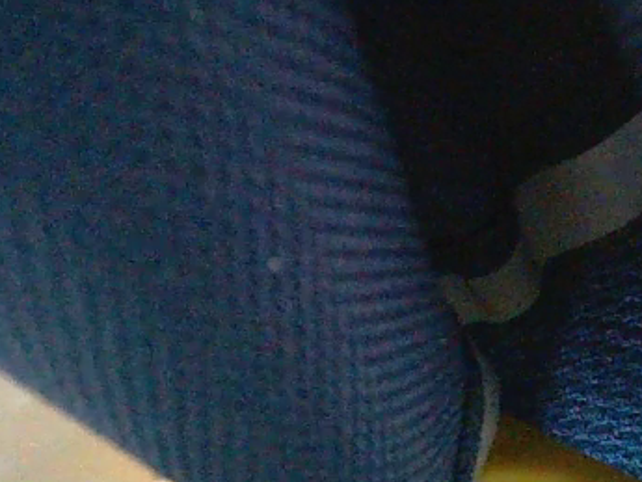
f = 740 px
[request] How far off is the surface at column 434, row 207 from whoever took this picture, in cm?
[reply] 8.0 centimeters.
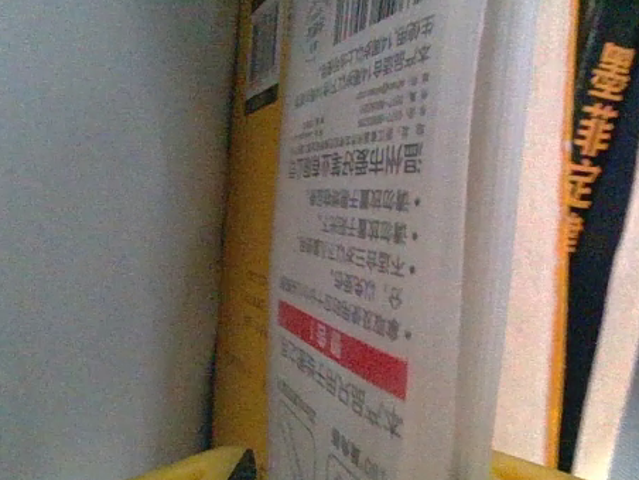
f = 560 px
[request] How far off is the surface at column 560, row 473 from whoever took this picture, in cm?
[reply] 7.4 centimeters.
